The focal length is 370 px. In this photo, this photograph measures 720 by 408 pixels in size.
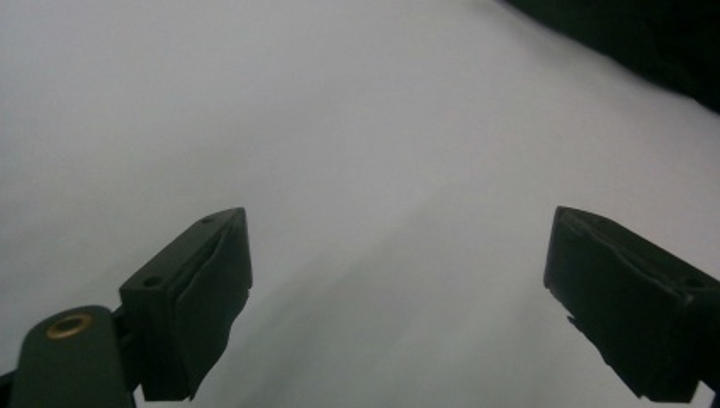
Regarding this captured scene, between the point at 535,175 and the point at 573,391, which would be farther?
the point at 535,175

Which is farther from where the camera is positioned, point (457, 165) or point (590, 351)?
point (457, 165)

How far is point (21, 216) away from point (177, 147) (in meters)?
0.058

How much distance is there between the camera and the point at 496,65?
8.24 inches

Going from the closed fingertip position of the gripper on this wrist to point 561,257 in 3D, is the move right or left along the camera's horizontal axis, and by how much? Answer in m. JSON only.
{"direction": "right", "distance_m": 0.039}

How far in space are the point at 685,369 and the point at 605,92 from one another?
0.631 feet

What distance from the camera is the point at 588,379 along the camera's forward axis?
126 mm

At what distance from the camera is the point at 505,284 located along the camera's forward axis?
0.462 feet

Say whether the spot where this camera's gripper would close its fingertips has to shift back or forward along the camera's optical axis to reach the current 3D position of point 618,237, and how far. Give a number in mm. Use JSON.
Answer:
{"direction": "back", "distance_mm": 38}

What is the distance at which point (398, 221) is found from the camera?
0.490 feet

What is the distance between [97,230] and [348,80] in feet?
0.419

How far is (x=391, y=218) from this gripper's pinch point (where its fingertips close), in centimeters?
3.7

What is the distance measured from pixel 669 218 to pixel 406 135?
127 mm

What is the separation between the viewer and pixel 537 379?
12.4cm

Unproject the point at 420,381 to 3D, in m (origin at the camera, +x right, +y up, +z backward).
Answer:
(0.020, -0.058, -0.120)

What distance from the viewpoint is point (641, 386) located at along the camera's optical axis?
0.068 metres

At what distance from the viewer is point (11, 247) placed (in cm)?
12.5

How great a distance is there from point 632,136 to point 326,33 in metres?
0.173

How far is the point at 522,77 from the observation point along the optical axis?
0.207 meters

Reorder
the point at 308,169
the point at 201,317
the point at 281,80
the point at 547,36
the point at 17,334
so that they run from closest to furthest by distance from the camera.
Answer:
the point at 201,317 → the point at 17,334 → the point at 308,169 → the point at 281,80 → the point at 547,36

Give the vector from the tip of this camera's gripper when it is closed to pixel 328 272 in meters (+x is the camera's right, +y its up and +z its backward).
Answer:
(-0.021, -0.018, -0.021)

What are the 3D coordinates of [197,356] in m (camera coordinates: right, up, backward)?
(-0.031, -0.029, -0.070)

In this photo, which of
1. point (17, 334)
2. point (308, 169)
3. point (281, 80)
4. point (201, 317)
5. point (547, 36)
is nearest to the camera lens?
point (201, 317)

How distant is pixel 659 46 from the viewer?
213 mm

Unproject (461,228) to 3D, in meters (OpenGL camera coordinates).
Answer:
(0.041, -0.010, -0.151)

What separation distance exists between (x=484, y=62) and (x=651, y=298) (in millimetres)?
176

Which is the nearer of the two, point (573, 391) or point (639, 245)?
point (639, 245)
